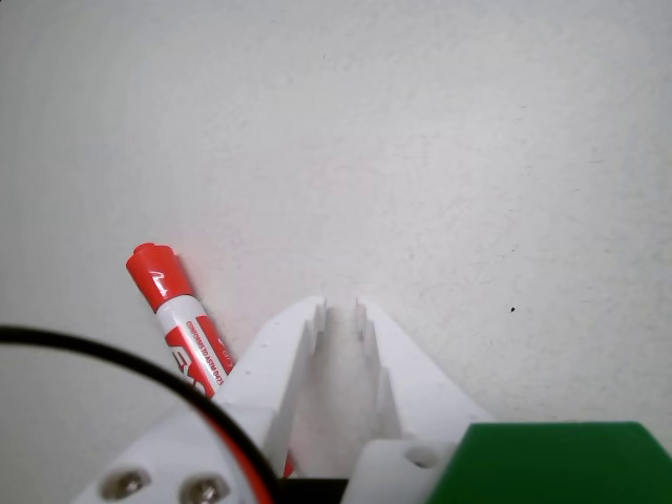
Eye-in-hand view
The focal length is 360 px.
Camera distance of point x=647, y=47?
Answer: approximately 10.8 centimetres
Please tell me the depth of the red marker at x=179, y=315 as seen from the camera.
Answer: approximately 14.3 centimetres
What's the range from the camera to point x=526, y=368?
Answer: approximately 11.6 centimetres
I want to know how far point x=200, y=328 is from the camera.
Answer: approximately 14.3 centimetres
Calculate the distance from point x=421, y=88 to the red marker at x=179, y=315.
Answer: approximately 12.5 centimetres
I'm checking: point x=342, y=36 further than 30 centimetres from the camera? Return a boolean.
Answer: false
